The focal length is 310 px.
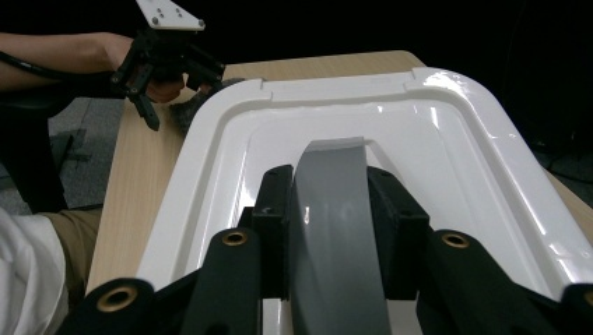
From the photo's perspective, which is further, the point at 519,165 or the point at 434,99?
the point at 434,99

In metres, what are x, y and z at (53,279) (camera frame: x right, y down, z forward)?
(-0.302, 0.140, 0.376)

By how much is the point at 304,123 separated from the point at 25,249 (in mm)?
417

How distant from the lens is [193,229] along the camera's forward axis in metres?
0.12

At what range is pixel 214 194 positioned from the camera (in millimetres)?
142

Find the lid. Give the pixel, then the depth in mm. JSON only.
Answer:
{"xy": [448, 140], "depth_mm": 166}

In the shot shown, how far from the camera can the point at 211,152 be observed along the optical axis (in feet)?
0.52

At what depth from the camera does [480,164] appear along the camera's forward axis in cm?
15.2

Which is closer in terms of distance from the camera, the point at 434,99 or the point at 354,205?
the point at 354,205

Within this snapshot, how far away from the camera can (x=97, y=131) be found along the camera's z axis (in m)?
1.47

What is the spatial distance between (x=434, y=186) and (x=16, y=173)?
67.1 cm

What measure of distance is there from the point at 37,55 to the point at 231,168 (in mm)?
430

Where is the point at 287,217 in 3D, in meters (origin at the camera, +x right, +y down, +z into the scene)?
(-0.002, 0.013, 0.077)

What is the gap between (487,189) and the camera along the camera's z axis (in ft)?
0.45

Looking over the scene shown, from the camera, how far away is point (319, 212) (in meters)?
0.09

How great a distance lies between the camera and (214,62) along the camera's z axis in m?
0.42

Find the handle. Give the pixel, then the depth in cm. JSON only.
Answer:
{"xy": [329, 203], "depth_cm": 8.6}

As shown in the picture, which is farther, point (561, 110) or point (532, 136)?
point (532, 136)

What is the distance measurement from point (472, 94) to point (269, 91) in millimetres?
120
